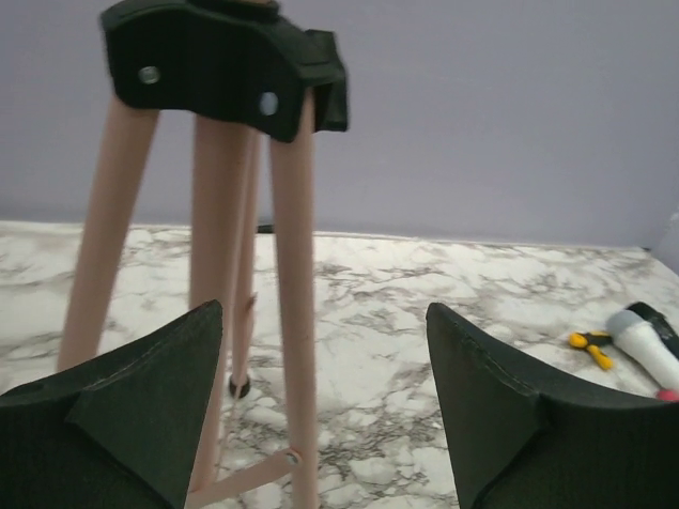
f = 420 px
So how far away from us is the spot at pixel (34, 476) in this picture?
About 0.060 m.
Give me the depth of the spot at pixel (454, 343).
About 0.112 m.
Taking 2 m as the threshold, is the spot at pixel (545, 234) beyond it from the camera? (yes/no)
No.
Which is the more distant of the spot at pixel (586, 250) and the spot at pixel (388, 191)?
The spot at pixel (586, 250).
